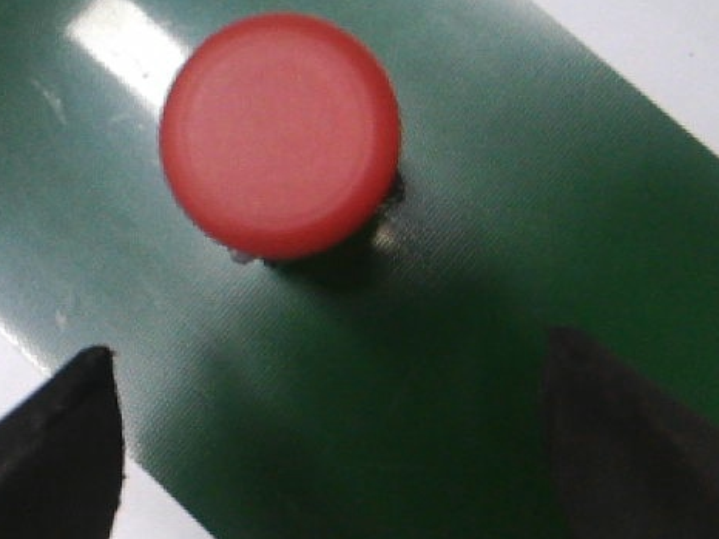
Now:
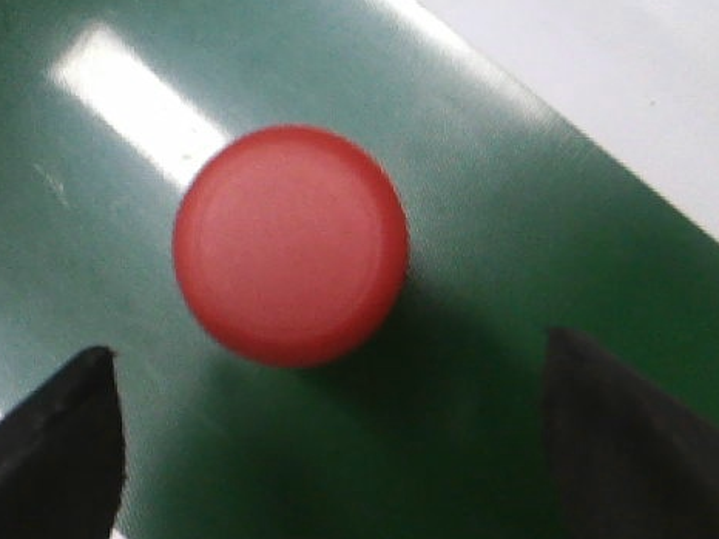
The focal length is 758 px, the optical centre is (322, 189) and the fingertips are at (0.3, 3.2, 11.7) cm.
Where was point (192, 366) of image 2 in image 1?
[188, 280]
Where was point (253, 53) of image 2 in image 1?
out of view
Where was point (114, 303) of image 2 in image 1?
[111, 218]
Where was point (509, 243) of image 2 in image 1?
[512, 163]
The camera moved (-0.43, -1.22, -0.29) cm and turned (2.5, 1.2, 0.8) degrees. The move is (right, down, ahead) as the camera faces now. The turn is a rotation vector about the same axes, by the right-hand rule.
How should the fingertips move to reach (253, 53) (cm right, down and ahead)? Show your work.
In image 1: out of view, so can't triangulate
Depth ≈ 20.2 cm
Right of the camera = (x − centre x) × depth / focal length = (253 − 322) × 20.2 / 758 = -1.8 cm
Down from the camera = (y − centre y) × depth / focal length = (53 − 189) × 20.2 / 758 = -3.6 cm
Offset = (right, down, depth) − fingertips = (-1.8, -3.6, 20.2) − (0.3, 3.2, 11.7) = (-2.1, -6.8, 8.5) cm
Between the fingers? no
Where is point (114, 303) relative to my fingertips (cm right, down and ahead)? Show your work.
In image 1: (111, 218)
Lens distortion: small
Corrected for the turn = (111, 218) rotated by (-2.5, -1.2, -0.8) degrees = (94, 255)
Parallax in y = 255 − 303 = -48 px
Pixels from centre = 255 − 189 = 66 px
Depth = (focal length × move down − pixels from centre × move ahead) / parallax = (758 × (-1.22) − 66 × (-0.29)) / (-48) = (-924.76 − (-19.14)) / (-48) = -905.62 / (-48) = 18.9 cm
Right of the camera = (x − centre x) × depth / focal length = (114 − 322) × 18.9 / 758 = -5.2 cm
Down from the camera = (y − centre y) × depth / focal length = (303 − 189) × 18.9 / 758 = 2.8 cm
Offset = (right, down, depth) − fingertips = (-5.2, 2.8, 18.9) − (0.3, 3.2, 11.7) = (-5.5, -0.4, 7.2) cm
Between the fingers? no
